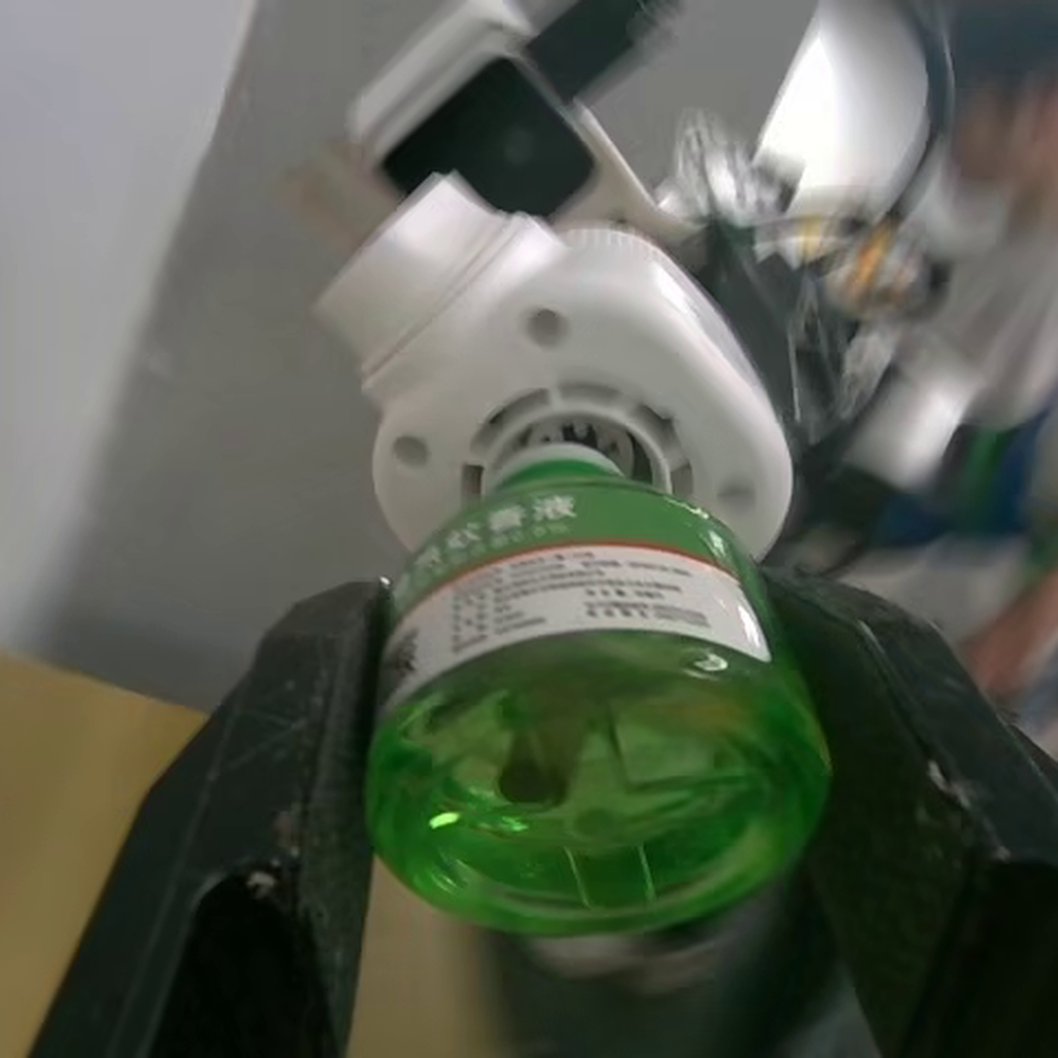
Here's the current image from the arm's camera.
[request] Which of the green liquid bottle at 591,739 or the socket has the larger y coordinate if y increases upward in the image?
[reply] the socket
[request] Which statement about distance from the camera is false: the green liquid bottle at 591,739 is nearer or the socket is nearer?
[reply] the socket is nearer
[request] Would an on-camera flash light the socket less strongly than the green liquid bottle at 591,739?
[reply] yes
